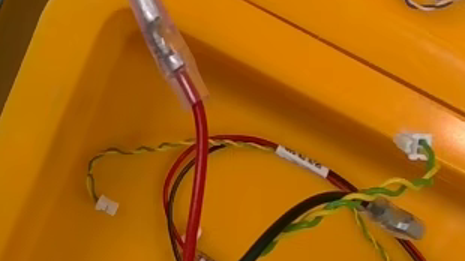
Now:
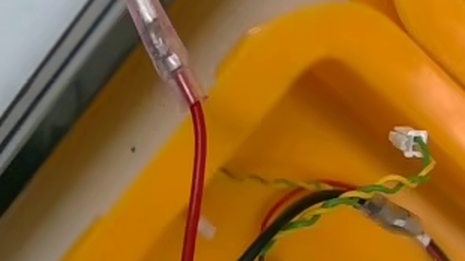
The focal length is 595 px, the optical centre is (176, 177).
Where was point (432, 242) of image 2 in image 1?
[331, 171]
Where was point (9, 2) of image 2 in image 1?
out of view
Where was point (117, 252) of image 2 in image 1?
out of view
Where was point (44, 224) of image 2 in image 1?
out of view
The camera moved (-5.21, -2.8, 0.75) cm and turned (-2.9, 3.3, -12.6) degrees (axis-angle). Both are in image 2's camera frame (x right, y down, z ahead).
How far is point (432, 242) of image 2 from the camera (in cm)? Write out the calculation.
Same point in image 1: (331, 171)
Lens distortion: small
With the camera's turn undone = (331, 171) rotated by (2.9, -3.3, 12.6) degrees = (296, 171)
Parallax in x = 296 - 432 = -136 px
Pixels from centre = 296 - 176 = 120 px
Depth = (focal length · move right - pixels from centre · move ahead) / parallax = (595 · (-5.21) - 120 · 0.75) / (-136) = (-3099.95 - 90) / (-136) = -3189.95 / (-136) = 23.5 cm
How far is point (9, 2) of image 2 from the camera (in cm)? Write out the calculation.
Same point in image 1: out of view, so can't triangulate
Estimated depth ≈ 20.9 cm
